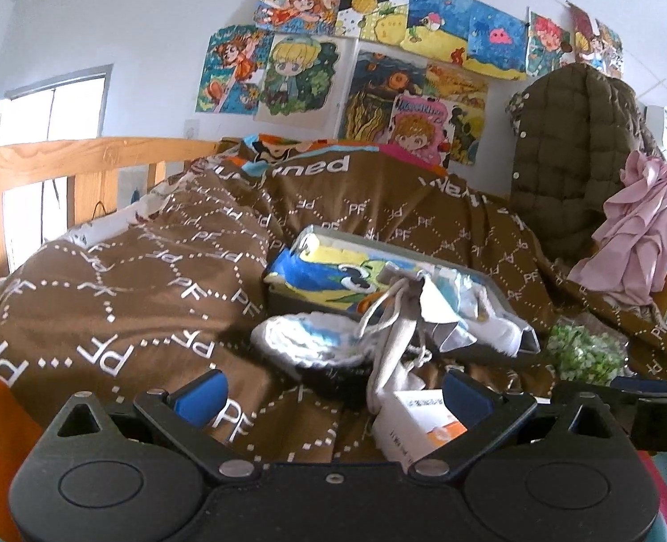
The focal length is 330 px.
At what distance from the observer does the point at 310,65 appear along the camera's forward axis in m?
1.054

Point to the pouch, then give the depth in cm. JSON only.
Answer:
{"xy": [398, 342], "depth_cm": 26.7}

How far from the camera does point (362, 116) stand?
1.114m

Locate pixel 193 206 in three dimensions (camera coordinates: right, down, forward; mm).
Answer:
(-226, -107, 498)

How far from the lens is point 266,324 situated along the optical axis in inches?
10.09

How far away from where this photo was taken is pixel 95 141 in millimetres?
383

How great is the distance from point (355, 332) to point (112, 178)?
1.580 feet

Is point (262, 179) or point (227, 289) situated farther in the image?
point (262, 179)

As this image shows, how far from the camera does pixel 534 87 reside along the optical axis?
81.3 centimetres

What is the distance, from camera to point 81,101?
1.056m

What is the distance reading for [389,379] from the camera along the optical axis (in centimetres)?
25.1

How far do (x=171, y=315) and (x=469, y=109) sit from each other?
4.128ft

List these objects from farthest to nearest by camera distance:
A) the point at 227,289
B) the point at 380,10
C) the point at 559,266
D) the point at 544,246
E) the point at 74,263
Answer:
1. the point at 380,10
2. the point at 544,246
3. the point at 559,266
4. the point at 227,289
5. the point at 74,263

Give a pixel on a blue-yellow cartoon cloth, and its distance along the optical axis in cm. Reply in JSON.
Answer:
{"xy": [323, 271], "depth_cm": 51.9}

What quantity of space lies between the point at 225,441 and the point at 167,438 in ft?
0.480

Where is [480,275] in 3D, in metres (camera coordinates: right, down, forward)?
(0.276, 0.005, 0.585)

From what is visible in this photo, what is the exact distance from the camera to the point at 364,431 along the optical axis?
0.227 meters

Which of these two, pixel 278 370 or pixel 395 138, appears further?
pixel 395 138

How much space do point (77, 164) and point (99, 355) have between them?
14.10 inches
